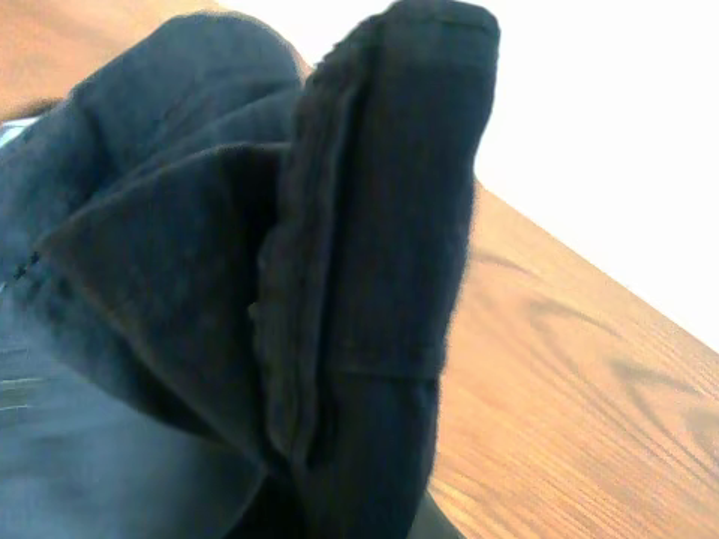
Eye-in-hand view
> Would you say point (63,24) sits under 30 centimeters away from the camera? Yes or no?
No
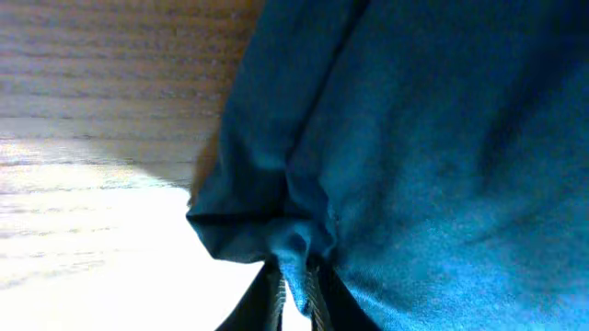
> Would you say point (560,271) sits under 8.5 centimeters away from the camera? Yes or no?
No
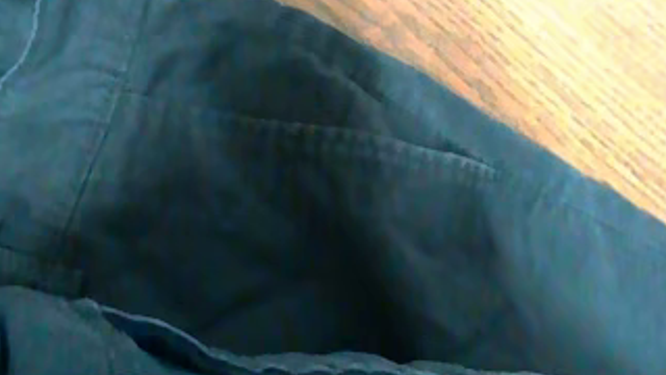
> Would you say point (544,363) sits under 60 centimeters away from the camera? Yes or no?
Yes
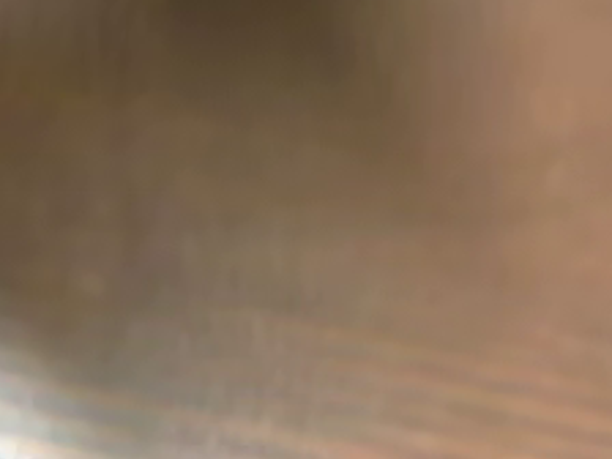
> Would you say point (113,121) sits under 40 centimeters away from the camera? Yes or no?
Yes
